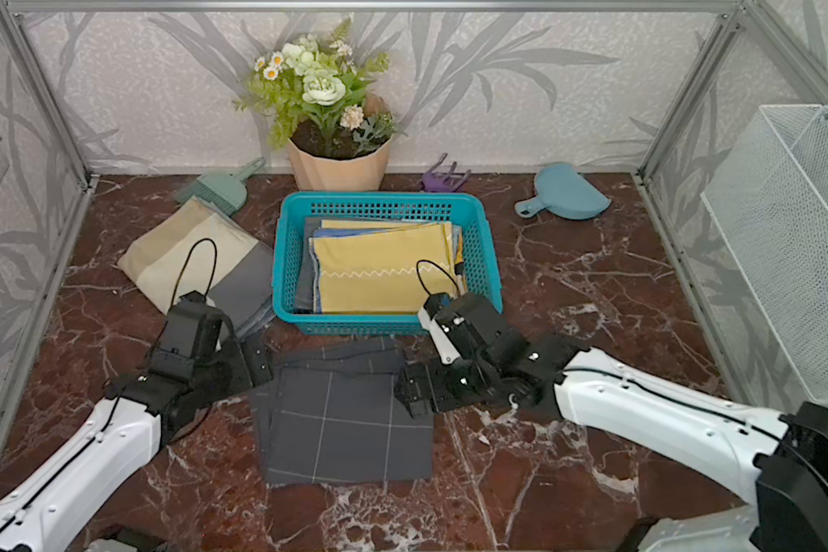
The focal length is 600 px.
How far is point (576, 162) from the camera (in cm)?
128.3
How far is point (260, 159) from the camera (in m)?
1.26
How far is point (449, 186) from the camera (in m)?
1.22
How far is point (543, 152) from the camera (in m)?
1.26
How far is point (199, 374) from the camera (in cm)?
70.2
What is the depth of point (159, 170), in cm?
126.1
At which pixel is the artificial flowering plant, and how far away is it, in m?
(312, 91), 0.913 m
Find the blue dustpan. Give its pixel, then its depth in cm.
(560, 189), 120.2 cm
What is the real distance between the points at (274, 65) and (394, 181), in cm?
42.2
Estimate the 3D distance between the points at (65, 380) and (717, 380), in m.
1.03
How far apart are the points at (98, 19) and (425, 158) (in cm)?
67.0
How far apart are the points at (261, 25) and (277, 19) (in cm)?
3.0
